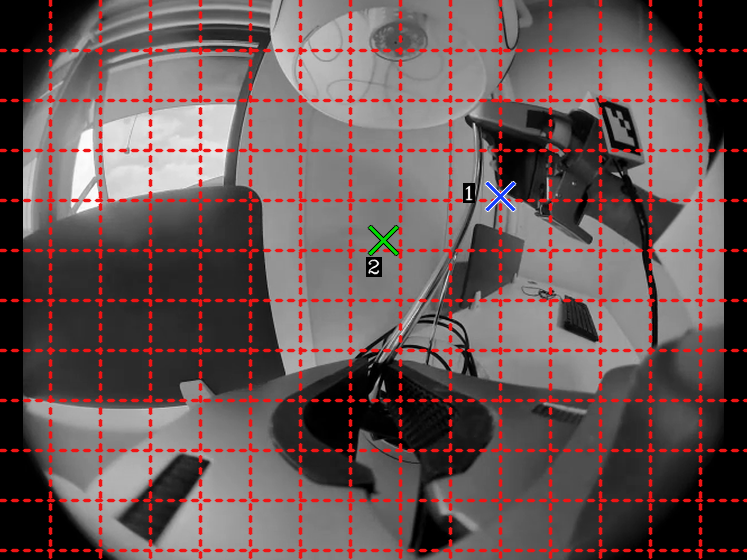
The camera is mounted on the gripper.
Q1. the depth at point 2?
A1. I'd estimate 34.7 cm.

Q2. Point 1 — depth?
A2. Around 70.7 cm.

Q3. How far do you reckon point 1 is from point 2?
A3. Roughly 81.8 cm in a straight line.

